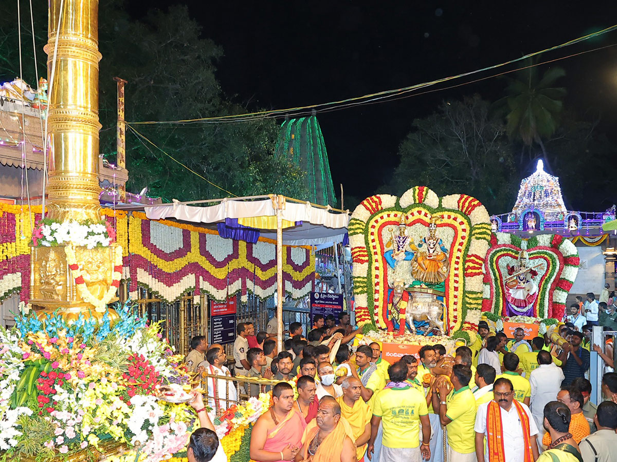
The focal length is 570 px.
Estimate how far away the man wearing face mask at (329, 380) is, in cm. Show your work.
Endpoints: (321, 362), (321, 397)
Real size ~ 34.4 cm
Size in pixels = 397 - 362 = 35 px
Distance from the camera = focal length * real size / size in pixels = 570 * 34.4 / 35 = 560.2 cm
